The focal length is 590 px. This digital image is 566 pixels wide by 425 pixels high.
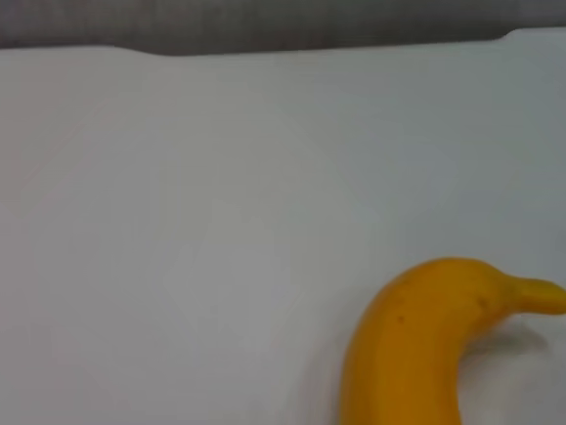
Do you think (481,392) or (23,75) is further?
(23,75)

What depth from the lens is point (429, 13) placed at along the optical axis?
49.8 cm

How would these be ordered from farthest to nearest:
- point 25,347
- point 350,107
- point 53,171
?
point 350,107 → point 53,171 → point 25,347

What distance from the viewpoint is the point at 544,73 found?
0.458m

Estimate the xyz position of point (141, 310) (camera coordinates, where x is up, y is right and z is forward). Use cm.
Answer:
(-4.2, -6.1, 25.6)

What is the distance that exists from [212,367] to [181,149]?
5.36 inches

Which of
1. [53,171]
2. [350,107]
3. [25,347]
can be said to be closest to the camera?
[25,347]

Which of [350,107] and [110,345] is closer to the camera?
[110,345]

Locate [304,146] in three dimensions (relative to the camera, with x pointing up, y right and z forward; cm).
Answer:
(3.9, 1.3, 35.1)

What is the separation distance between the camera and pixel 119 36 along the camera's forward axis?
0.428 m

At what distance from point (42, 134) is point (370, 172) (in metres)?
0.185

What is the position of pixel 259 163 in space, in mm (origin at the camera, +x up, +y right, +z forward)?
(28, -13, 335)

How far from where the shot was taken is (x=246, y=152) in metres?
0.340

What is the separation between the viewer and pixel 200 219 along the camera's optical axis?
298mm

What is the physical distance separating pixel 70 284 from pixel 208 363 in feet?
0.232

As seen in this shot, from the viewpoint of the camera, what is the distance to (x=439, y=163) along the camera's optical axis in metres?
0.356

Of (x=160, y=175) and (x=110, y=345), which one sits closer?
(x=110, y=345)

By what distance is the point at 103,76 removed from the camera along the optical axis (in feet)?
1.246

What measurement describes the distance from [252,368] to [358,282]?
0.068m

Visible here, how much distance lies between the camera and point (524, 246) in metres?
0.317

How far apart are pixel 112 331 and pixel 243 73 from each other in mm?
211

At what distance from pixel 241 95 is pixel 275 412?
0.210 meters

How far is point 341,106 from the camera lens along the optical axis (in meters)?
0.384
